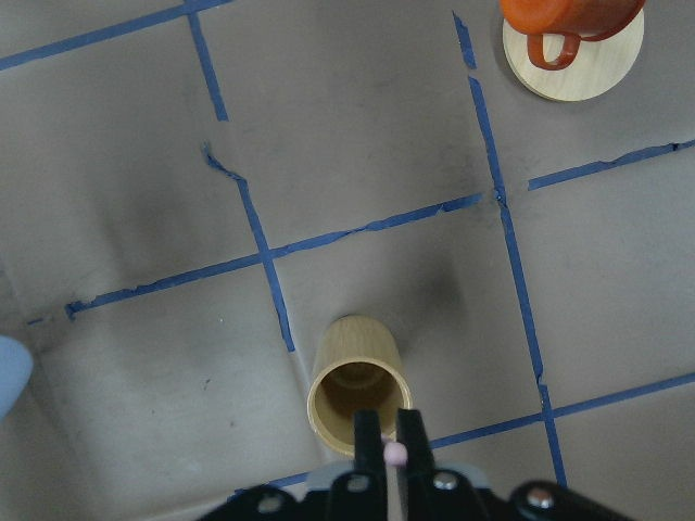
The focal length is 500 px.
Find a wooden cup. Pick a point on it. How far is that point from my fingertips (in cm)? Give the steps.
Where the fingertips would meet: pixel (388, 445), depth ≈ 16.0 cm
Wooden cup: pixel (357, 384), depth ≈ 50.5 cm
Ahead = object depth − fingertip depth = 50.5 − 16.0 = 34.5 cm
Right of the fingertips ≈ -0.7 cm
Down from the fingertips ≈ 6.9 cm
Straight-line distance = √(ahead² + right² + down²) = √(34.5² + (-0.7)² + 6.9²) = 35.2 cm
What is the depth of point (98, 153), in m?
0.48
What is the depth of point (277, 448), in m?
0.53
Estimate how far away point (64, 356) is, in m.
0.51
